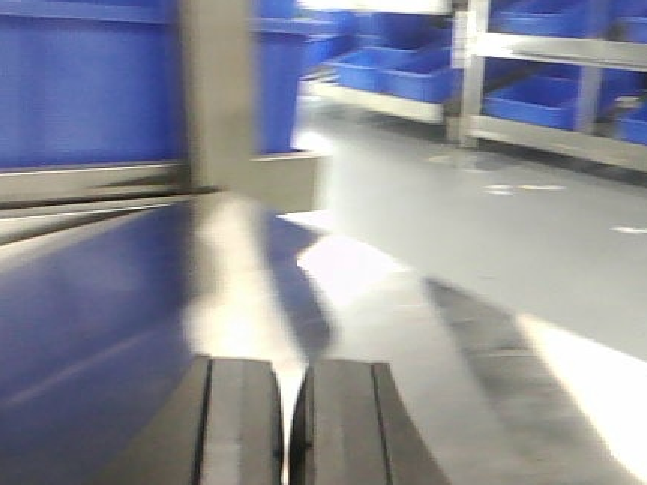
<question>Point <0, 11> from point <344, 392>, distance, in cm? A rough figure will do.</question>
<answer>62 centimeters</answer>
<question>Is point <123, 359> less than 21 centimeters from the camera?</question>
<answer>Nope</answer>
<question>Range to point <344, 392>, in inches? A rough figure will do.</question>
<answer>4 inches</answer>
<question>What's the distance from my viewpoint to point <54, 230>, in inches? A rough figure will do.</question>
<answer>25 inches</answer>
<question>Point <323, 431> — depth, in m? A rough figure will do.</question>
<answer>0.09 meters</answer>
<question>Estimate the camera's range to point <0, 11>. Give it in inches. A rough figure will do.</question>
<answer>24 inches</answer>
